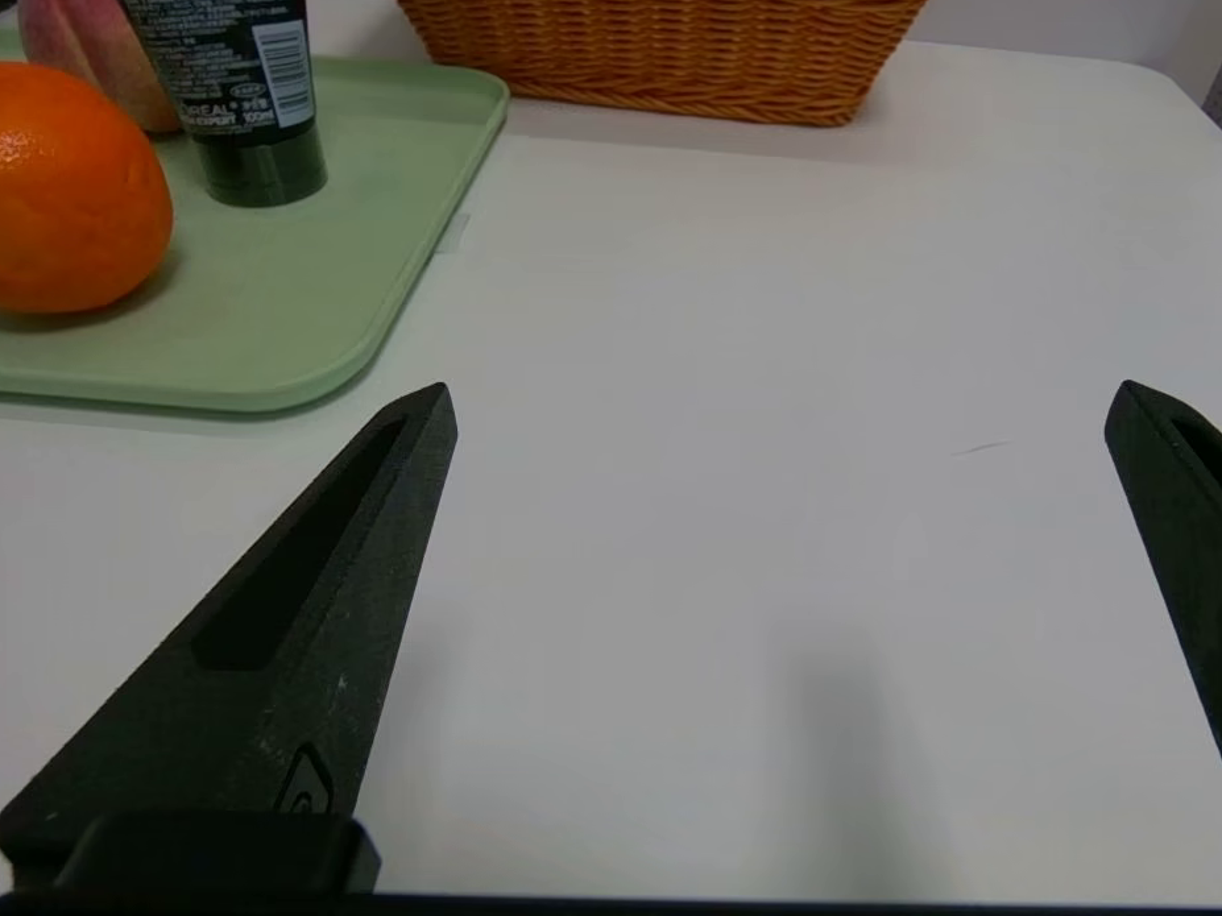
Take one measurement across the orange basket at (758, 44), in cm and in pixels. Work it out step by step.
Real size: about 23.4 cm
Edges: (427, 46), (895, 46)
Apparent size = 895 - 427 = 468 px
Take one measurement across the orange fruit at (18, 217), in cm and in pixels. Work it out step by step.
Real size: about 7.3 cm
Edges: (18, 62), (18, 310)
Apparent size = 310 - 62 = 248 px
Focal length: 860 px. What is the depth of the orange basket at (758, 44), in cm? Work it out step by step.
Distance from the camera = focal length * real size / apparent size = 860 * 23.4 / 468 = 43.0 cm
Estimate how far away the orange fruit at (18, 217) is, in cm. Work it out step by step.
Distance from the camera = focal length * real size / apparent size = 860 * 7.3 / 248 = 25.3 cm
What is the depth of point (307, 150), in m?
0.342
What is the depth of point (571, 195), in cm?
36.9
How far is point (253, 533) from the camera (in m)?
0.223
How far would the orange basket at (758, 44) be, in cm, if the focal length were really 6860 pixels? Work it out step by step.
Distance from the camera = focal length * real size / apparent size = 6860 * 23.4 / 468 = 343.0 cm
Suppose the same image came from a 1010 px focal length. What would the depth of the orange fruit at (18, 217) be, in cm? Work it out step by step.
Distance from the camera = focal length * real size / apparent size = 1010 * 7.3 / 248 = 29.7 cm
